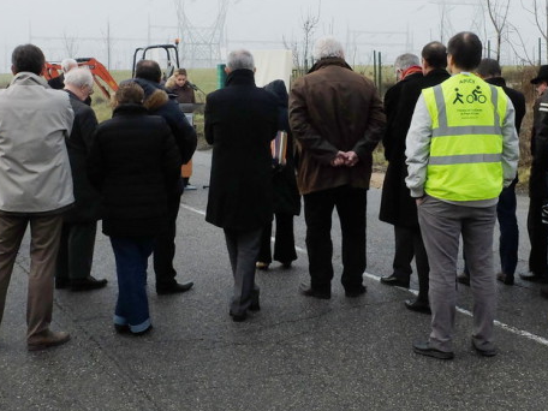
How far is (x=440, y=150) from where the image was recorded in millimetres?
5150

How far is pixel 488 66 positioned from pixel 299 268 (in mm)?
2705

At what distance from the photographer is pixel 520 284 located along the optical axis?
7017 millimetres

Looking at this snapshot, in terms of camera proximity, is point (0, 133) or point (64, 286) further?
point (64, 286)

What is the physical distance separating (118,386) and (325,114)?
9.18 feet

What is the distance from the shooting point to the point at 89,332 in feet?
19.7

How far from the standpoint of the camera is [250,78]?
6422mm

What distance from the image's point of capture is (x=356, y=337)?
5.71 m

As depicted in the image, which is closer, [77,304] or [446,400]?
[446,400]

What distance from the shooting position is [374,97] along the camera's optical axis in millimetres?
6500

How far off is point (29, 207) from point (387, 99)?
3.00m

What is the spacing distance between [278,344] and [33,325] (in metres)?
1.76

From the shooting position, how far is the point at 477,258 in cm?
529

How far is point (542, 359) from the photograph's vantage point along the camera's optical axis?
5.16 m

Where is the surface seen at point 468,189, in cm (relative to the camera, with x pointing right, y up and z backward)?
(129, 11, -510)

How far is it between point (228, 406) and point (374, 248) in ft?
14.1

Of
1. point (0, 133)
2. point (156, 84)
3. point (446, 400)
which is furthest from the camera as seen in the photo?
point (156, 84)

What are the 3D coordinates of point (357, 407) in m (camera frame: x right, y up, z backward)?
(0.48, -1.16, -4.53)

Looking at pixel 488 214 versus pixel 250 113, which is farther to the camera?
pixel 250 113

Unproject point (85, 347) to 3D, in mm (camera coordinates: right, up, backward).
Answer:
(-1346, -1014, -5665)

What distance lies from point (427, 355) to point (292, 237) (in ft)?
8.89

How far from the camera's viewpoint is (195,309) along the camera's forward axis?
6.56m

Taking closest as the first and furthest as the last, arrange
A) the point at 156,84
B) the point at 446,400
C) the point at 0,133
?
the point at 446,400, the point at 0,133, the point at 156,84
